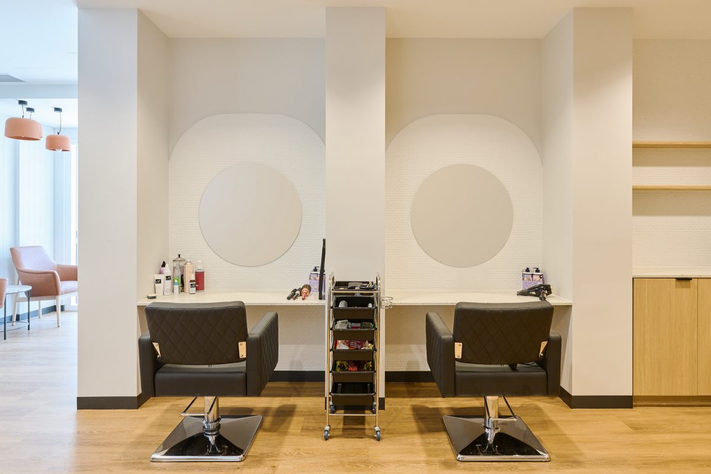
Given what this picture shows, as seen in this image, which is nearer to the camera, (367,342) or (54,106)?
(367,342)

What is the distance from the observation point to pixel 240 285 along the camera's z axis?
345 cm

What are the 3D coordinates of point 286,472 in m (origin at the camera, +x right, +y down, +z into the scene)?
(-0.34, 1.18, 2.20)

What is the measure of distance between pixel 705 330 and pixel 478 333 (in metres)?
1.91

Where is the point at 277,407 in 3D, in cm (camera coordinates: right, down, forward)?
(-53, 115, 297)

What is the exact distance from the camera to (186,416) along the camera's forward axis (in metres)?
2.79

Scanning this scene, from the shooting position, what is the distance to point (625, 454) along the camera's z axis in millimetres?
2367

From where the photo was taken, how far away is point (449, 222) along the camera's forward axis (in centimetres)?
344

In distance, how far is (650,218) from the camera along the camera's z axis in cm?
339

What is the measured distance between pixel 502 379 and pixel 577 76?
6.79ft

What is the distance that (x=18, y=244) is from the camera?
5832 millimetres

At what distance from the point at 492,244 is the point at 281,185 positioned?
1706 millimetres

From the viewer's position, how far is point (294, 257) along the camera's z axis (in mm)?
3447

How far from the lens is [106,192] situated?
9.57 feet

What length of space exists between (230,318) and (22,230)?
17.5 ft

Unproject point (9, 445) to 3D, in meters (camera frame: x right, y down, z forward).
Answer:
(-1.93, 1.16, 2.45)

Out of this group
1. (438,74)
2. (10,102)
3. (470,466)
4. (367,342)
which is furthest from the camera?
(10,102)

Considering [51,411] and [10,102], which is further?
[10,102]

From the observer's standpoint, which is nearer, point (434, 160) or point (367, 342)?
point (367, 342)

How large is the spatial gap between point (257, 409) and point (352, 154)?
182cm

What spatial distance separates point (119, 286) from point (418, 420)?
7.00 ft

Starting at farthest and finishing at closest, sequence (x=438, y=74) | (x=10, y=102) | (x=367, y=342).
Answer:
1. (x=10, y=102)
2. (x=438, y=74)
3. (x=367, y=342)

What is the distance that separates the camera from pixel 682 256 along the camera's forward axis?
3.40 m
